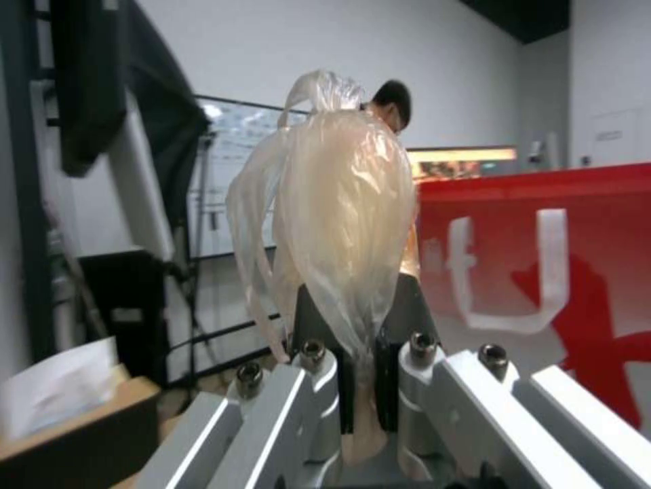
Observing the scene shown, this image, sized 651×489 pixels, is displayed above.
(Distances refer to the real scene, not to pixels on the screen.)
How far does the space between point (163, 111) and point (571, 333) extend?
3.879 feet

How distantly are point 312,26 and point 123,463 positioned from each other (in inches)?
126.53

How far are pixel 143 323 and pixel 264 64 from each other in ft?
6.001

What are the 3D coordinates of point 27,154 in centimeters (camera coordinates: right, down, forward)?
(-47.4, -11.4, 52.0)

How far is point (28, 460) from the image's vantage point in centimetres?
37.9

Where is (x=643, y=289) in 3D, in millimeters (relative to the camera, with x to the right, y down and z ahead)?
(312, 29, 320)

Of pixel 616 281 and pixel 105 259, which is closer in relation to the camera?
pixel 616 281

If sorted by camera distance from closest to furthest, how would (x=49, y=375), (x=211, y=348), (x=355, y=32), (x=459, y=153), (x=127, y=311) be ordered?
(x=49, y=375) → (x=459, y=153) → (x=127, y=311) → (x=211, y=348) → (x=355, y=32)

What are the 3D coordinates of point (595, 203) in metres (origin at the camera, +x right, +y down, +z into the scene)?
(0.275, -0.035, 0.331)

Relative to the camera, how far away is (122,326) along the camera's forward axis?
81.38 inches

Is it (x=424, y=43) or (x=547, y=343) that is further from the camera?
(x=424, y=43)

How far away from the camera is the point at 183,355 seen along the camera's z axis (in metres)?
2.404

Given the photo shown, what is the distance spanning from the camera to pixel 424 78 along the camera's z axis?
4.167 m

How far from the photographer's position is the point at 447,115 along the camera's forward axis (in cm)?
448.6

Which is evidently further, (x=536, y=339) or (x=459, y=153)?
(x=459, y=153)

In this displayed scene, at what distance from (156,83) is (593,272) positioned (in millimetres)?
1205

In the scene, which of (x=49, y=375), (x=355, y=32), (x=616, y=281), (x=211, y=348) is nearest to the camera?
(x=616, y=281)

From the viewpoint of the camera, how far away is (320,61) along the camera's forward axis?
314.2 cm

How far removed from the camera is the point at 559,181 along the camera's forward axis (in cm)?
34.5

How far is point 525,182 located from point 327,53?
3.181 metres

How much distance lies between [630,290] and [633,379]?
0.226ft

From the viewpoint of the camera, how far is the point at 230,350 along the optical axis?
277.6cm

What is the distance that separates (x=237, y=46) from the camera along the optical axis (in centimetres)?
265.3
